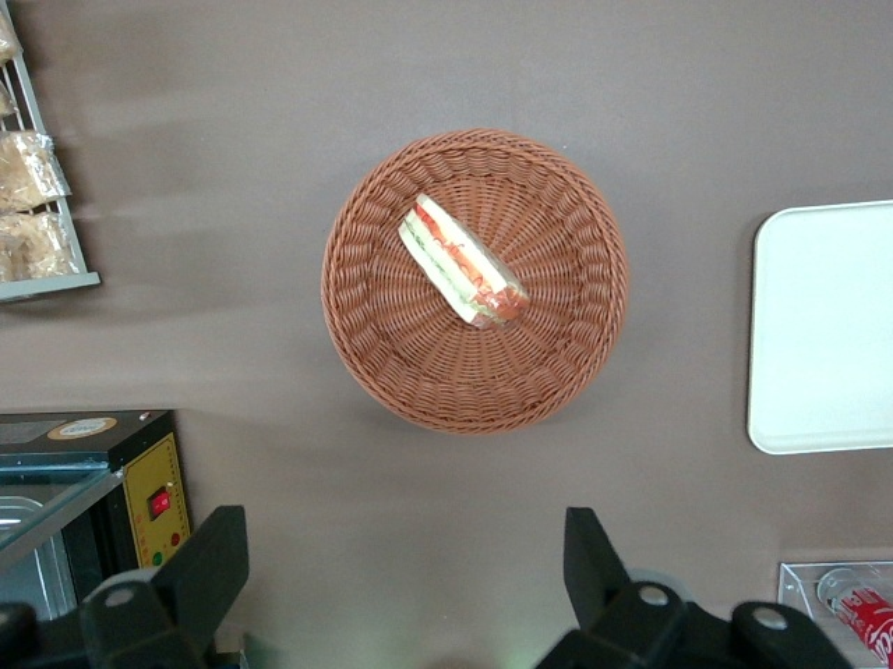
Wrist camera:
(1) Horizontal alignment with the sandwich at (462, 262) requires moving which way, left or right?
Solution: right
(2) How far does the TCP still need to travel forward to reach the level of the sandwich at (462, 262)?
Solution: about 31 cm
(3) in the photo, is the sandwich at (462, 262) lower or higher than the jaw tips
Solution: higher
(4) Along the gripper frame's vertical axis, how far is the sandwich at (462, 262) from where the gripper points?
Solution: 7 cm up
